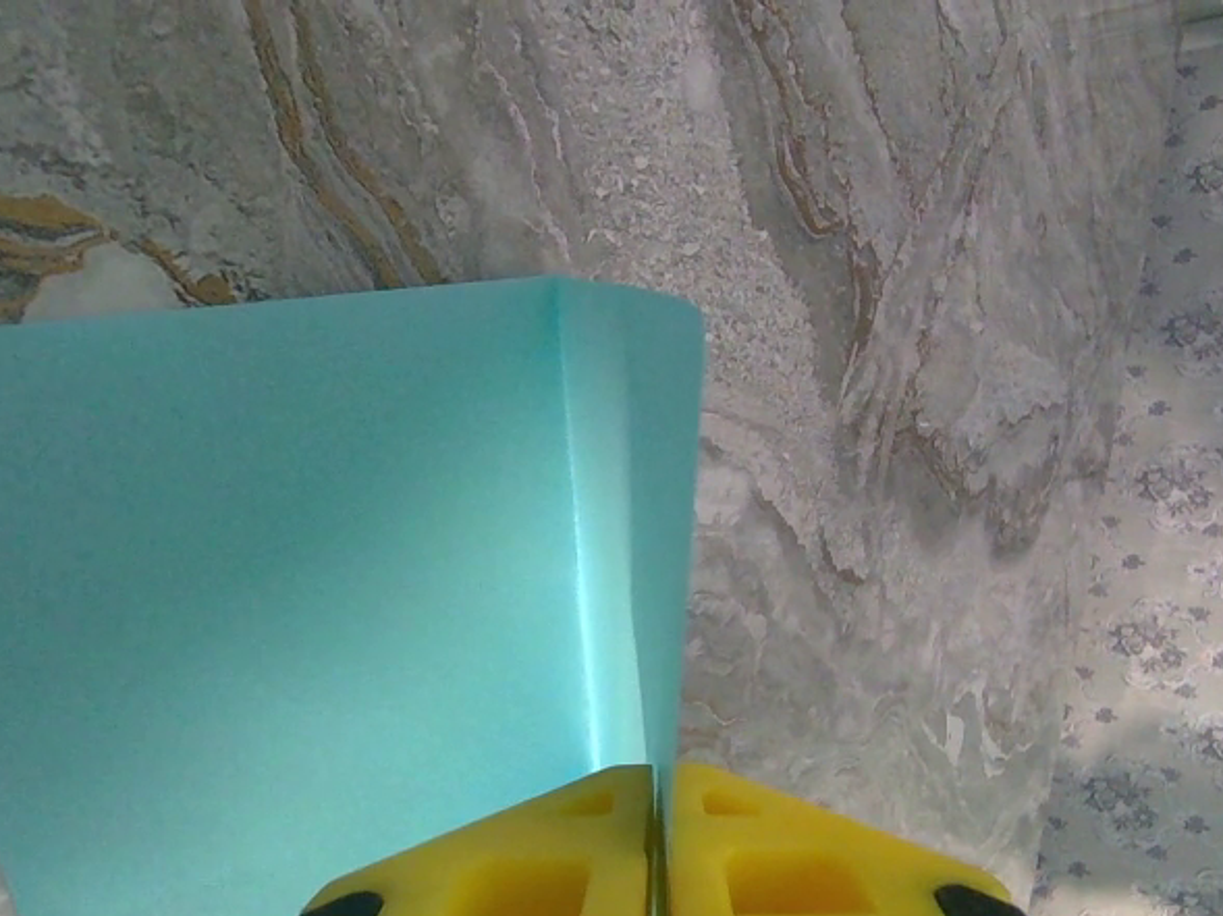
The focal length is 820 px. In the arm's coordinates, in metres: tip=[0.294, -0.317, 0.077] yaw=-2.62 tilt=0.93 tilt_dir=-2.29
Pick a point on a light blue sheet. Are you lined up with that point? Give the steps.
Light blue sheet: at (320, 603)
Where the gripper would land if lowered vertically: (366, 680)
Offset right in the image ~ -0.007 m
Offset up in the image ~ 0.014 m
Image right, in the arm's axes = (cos(yaw), sin(yaw)) = (cos(-2.62), sin(-2.62)) = (-0.867, -0.498)
Image up, in the arm's axes = (-sin(yaw), cos(yaw)) = (0.498, -0.867)
Move = offset right * image right + offset up * image up = -0.007 * (-0.867, -0.498) + 0.014 * (0.498, -0.867) = (0.013, -0.009) m
Goal = tip + move = (0.294, -0.317) + (0.013, -0.009) = (0.307, -0.326) m
Distance to move = sqrt(0.013**2 + (-0.009)**2) = 0.016 m
Lined up (within 0.02 m)? 0.016 < 0.02, so yes
